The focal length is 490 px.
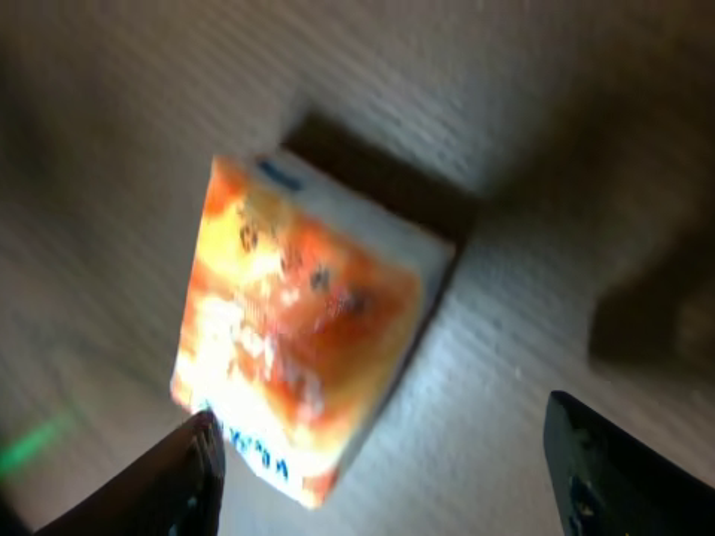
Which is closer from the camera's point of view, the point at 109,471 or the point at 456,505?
the point at 456,505

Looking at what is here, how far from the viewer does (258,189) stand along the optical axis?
95mm

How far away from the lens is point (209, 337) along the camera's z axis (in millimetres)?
111

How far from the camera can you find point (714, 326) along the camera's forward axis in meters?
0.09

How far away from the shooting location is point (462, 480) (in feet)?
0.43

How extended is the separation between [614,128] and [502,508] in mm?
99

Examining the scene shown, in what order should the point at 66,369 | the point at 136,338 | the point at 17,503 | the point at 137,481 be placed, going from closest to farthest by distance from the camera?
the point at 137,481 → the point at 136,338 → the point at 66,369 → the point at 17,503

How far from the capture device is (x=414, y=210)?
0.355 feet

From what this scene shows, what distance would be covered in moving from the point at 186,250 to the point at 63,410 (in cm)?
12.5

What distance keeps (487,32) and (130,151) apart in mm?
103

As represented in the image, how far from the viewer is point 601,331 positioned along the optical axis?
10.0 cm

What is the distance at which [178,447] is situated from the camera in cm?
7.7

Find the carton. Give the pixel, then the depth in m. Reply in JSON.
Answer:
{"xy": [298, 346], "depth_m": 0.099}

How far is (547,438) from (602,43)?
0.241ft

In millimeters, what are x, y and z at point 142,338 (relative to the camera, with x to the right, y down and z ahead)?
(-75, 25, 169)

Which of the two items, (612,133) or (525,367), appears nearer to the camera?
(612,133)

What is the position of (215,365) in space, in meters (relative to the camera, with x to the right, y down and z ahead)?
(-0.033, 0.023, 0.114)

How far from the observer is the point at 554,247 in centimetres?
9.8
